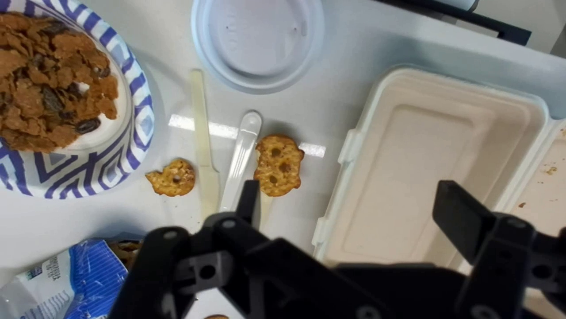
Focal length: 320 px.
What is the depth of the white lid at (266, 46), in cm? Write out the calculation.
True size ~ 9.3 cm
Endpoints: (196, 46), (322, 46)
Size in pixels = 322 - 196 = 126 px
Distance = focal length * true size / size in pixels = 320 * 9.3 / 126 = 23.6 cm
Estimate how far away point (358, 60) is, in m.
0.259
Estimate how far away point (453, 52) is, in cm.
26.2
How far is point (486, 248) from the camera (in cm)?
9.4
